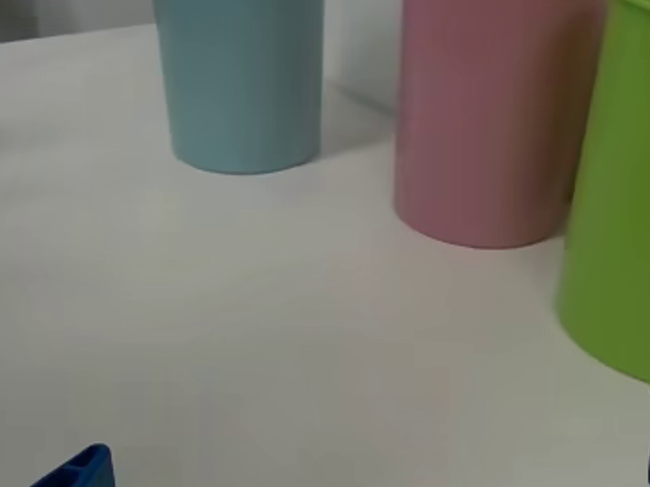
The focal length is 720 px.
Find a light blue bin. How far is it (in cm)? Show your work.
Location: (240, 13)
Edge pixels: (159, 36), (322, 36)
Span in pixels = 322 - 159 = 163 px
True span ≈ 14.4 cm
Distance from the camera = focal length × true span / span in pixels = 720 × 14.4 / 163 = 63.6 cm
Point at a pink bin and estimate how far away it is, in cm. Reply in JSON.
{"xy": [499, 61], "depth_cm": 49.9}
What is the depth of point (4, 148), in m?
0.695
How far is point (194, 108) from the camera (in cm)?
64.2
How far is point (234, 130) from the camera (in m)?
0.649
